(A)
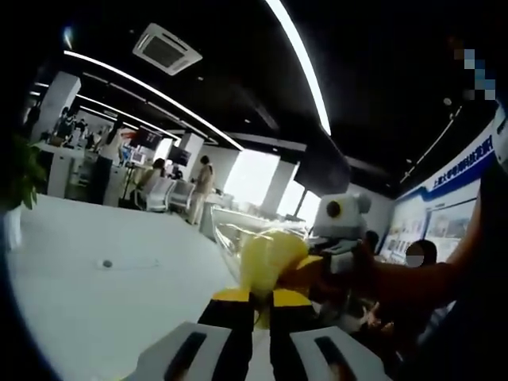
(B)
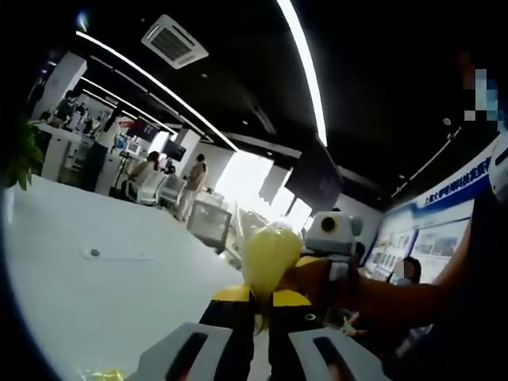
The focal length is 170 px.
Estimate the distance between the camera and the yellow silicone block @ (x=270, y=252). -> Judging by eye, the yellow silicone block @ (x=270, y=252) is 0.11 metres from the camera.
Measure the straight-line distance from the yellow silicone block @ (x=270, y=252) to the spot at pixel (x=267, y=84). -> The distance of the yellow silicone block @ (x=270, y=252) from the spot at pixel (x=267, y=84) is about 2.76 metres.
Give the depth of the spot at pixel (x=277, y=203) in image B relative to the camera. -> The camera's distance to the spot at pixel (x=277, y=203) in image B comes out to 4.62 metres.
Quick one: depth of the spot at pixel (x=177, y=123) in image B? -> Judging by eye, the spot at pixel (x=177, y=123) in image B is 5.23 metres from the camera.
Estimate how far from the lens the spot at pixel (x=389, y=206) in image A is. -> The spot at pixel (x=389, y=206) in image A sits 3.08 metres from the camera.
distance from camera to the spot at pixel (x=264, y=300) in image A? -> The spot at pixel (x=264, y=300) in image A has a depth from the camera of 0.10 metres.
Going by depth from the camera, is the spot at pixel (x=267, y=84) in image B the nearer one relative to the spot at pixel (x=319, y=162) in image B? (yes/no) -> No
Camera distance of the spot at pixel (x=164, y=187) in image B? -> From where the picture was taken, the spot at pixel (x=164, y=187) in image B is about 2.70 metres away.
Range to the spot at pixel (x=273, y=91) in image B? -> The camera is separated from the spot at pixel (x=273, y=91) in image B by 2.23 metres.
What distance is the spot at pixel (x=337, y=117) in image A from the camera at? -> The depth at the spot at pixel (x=337, y=117) in image A is 2.22 metres.
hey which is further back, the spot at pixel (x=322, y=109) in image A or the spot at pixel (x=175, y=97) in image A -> Given the spot at pixel (x=322, y=109) in image A and the spot at pixel (x=175, y=97) in image A, the farther one from the lens is the spot at pixel (x=175, y=97) in image A.
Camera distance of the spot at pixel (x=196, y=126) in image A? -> The estimated depth of the spot at pixel (x=196, y=126) in image A from the camera is 4.81 metres.
